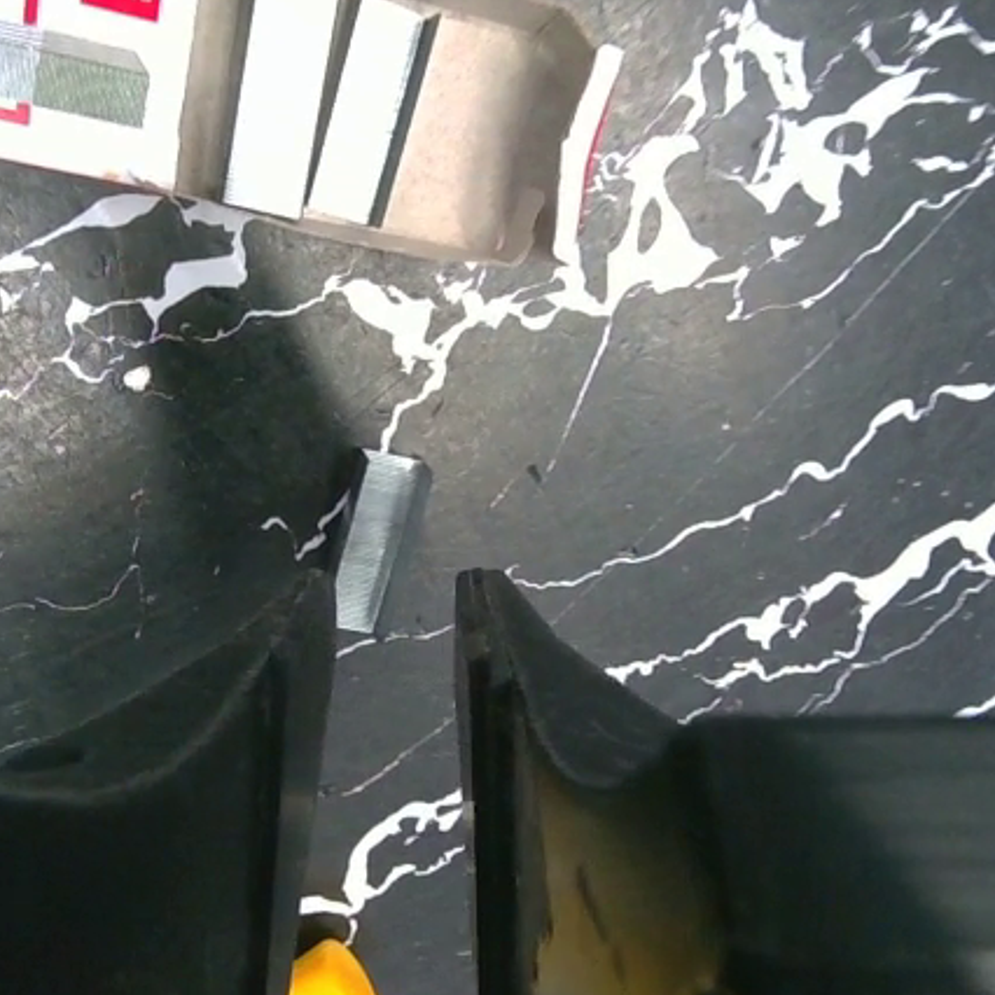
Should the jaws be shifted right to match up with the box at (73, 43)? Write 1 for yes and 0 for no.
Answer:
0
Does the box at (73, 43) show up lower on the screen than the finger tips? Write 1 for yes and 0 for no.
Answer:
0
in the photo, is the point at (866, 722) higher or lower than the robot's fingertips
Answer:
lower
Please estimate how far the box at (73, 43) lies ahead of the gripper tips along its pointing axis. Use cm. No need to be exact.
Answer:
around 4cm
